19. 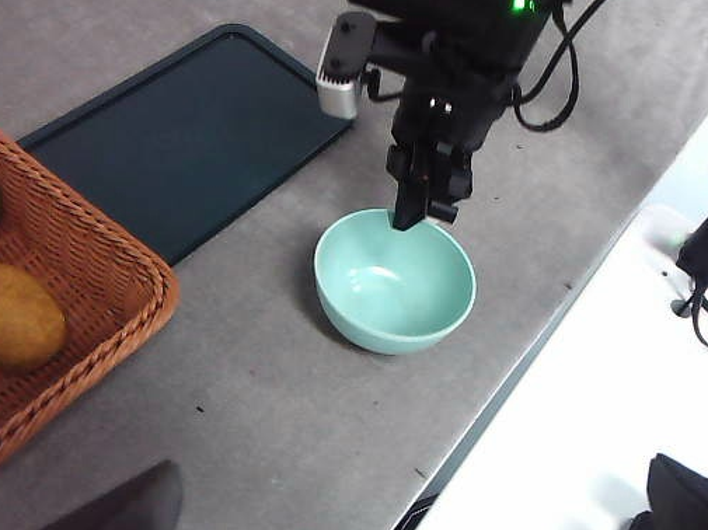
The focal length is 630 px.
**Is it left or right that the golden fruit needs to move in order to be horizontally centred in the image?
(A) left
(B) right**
(B)

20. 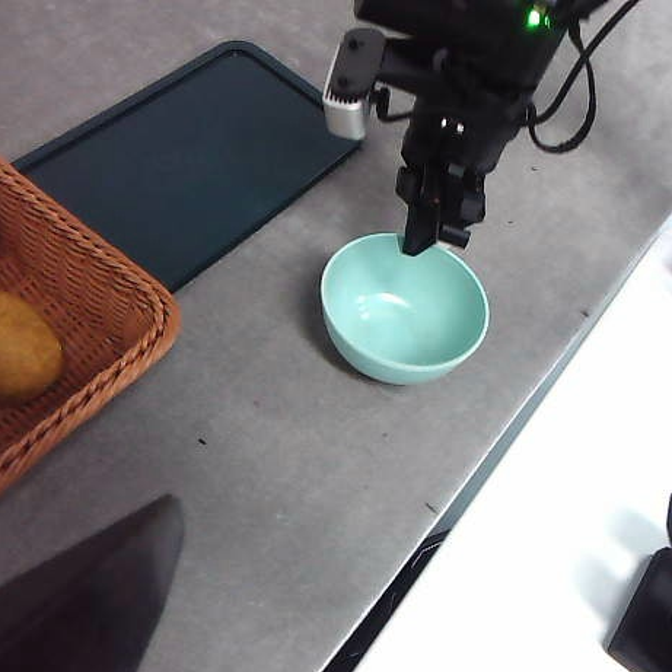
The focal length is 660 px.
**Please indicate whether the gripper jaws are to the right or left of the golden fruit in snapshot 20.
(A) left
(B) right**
(B)

